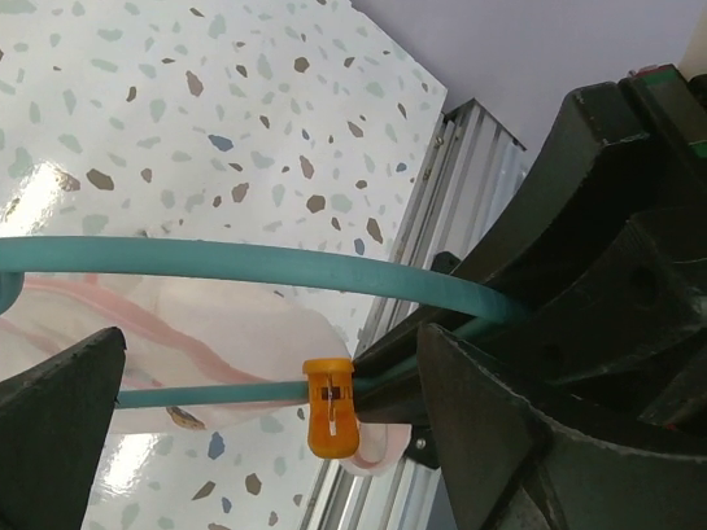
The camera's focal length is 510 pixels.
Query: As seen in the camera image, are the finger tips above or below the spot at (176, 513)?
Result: In the camera image, the finger tips are above the spot at (176, 513).
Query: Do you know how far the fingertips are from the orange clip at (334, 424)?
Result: My estimate: 36 mm.
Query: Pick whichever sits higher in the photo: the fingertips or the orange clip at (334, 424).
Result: The fingertips are higher in the photo.
